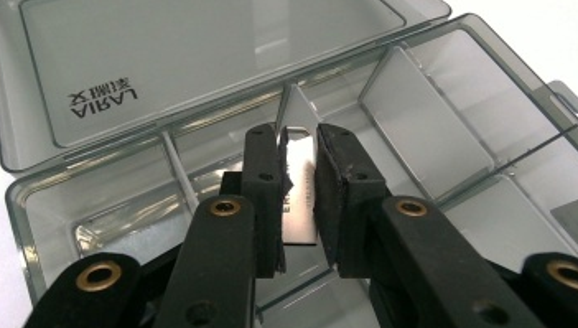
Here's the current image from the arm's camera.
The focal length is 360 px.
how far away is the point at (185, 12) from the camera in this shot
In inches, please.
7.2 in
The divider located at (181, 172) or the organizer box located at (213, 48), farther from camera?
The organizer box
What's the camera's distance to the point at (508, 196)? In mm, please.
172 mm
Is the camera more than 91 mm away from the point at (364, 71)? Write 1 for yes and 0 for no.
1
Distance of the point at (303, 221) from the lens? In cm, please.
9.6 cm
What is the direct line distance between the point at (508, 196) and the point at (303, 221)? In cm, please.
12.4 cm
